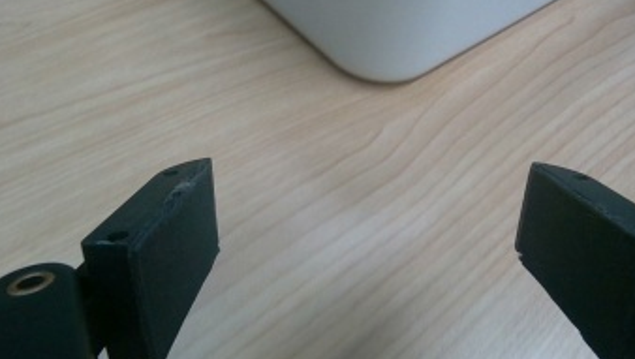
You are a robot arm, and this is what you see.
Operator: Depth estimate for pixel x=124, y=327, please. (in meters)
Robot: 0.069 m
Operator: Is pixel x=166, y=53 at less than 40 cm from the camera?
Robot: yes
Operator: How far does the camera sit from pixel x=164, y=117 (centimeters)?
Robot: 17.4 cm
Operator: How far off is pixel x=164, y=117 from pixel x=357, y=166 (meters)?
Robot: 0.085 m
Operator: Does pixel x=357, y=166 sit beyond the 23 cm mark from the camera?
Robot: no
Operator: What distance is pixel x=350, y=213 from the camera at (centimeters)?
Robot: 15.4 cm
